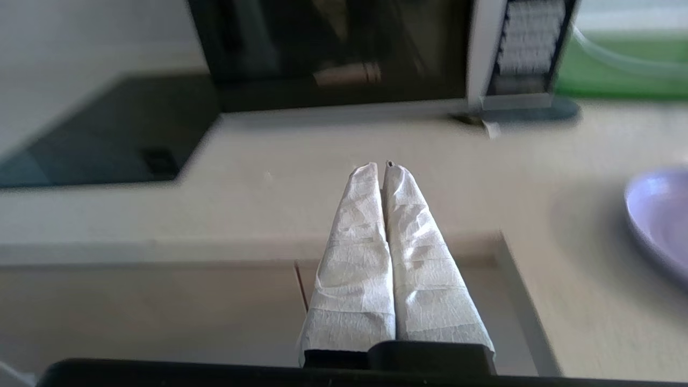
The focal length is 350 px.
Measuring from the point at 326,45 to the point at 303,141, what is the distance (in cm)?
13.6

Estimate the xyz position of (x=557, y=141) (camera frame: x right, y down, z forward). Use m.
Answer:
(0.291, -0.072, 0.471)

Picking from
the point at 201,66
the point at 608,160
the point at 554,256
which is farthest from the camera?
the point at 201,66

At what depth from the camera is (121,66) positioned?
2.775ft

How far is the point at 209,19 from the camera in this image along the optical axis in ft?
1.443

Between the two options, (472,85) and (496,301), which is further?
(472,85)

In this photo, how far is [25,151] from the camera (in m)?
0.566

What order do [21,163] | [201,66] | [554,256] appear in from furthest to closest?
1. [201,66]
2. [21,163]
3. [554,256]

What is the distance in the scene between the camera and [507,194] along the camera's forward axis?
1.293 ft

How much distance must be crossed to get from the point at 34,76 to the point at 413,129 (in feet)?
3.205

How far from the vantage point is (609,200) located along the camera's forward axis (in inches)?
14.78

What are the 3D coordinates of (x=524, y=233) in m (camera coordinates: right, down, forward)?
(0.180, 0.040, 0.347)

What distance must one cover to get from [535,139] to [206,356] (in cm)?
59.4

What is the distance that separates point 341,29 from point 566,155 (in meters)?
0.334

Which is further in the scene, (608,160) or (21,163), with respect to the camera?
(21,163)

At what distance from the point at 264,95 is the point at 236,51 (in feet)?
0.223

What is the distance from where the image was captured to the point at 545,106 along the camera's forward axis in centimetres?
50.2

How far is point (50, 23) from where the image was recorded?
0.809 metres

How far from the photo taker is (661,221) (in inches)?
13.38

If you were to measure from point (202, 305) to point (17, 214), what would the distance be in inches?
10.23

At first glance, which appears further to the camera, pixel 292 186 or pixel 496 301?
pixel 292 186

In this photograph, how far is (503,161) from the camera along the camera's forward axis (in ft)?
1.450

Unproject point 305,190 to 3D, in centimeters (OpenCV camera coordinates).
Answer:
(-5.0, -0.4, 42.4)
